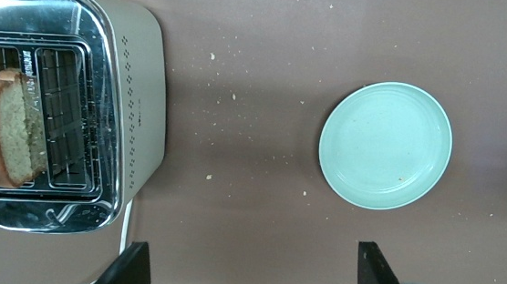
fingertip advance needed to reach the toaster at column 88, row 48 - 0.167 m.
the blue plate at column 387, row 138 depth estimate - 0.536 m.
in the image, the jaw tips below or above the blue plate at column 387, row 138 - Below.
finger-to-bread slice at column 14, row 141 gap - 0.275 m.
